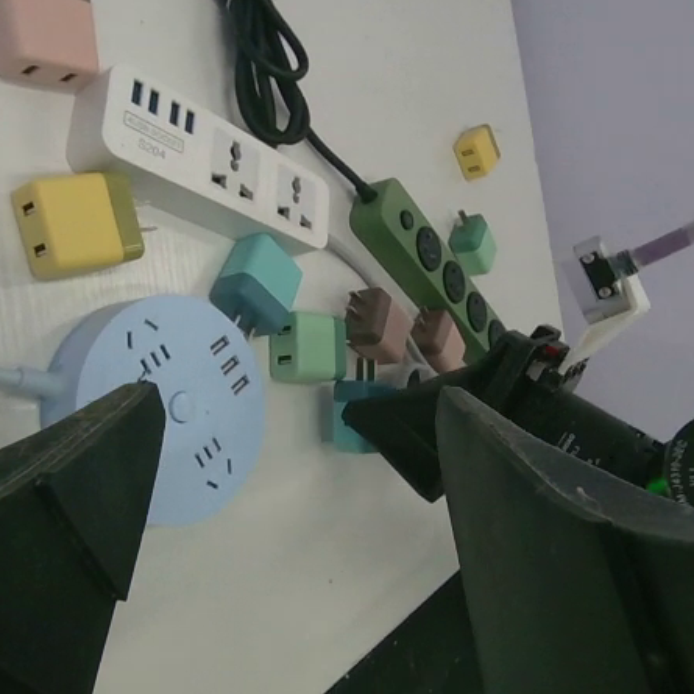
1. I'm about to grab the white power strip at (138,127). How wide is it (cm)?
5.6 cm
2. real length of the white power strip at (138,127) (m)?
0.158 m
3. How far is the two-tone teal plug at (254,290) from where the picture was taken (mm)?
332 mm
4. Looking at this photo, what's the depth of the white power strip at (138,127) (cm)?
28.0 cm
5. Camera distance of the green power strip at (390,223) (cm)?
44.5 cm
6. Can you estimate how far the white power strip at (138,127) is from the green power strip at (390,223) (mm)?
215 mm
